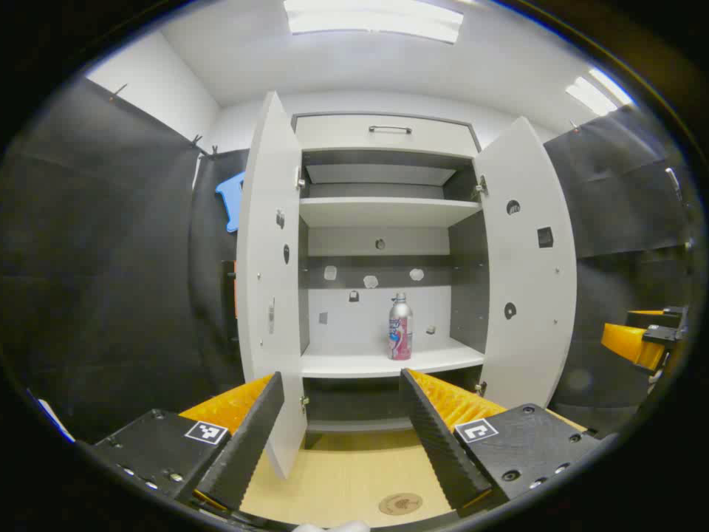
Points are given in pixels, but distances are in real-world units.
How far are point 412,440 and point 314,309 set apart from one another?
578mm

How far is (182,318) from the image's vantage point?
2.622ft

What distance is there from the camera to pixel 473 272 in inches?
23.39

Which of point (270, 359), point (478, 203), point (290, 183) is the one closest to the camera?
point (270, 359)

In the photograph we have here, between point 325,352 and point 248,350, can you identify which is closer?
point 248,350

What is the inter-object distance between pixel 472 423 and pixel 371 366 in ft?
1.553

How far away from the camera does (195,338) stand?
0.856m

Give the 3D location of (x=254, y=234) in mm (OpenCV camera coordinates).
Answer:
(-117, -42, 258)

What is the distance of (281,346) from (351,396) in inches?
17.74

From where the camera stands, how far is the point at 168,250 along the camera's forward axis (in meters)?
0.749

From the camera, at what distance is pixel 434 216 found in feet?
2.062

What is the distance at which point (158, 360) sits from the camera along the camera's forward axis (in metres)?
0.617

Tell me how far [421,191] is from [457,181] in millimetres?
155

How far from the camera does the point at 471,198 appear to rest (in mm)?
568

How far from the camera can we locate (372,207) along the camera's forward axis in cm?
56.7

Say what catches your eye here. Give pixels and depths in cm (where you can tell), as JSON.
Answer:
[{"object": "bottle", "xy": [399, 326], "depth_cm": 55.9}, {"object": "round coaster", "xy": [400, 503]}]

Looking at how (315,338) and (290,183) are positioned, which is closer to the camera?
(290,183)

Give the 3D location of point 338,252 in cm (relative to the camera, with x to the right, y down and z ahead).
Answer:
(-5.0, -4.9, 74.6)
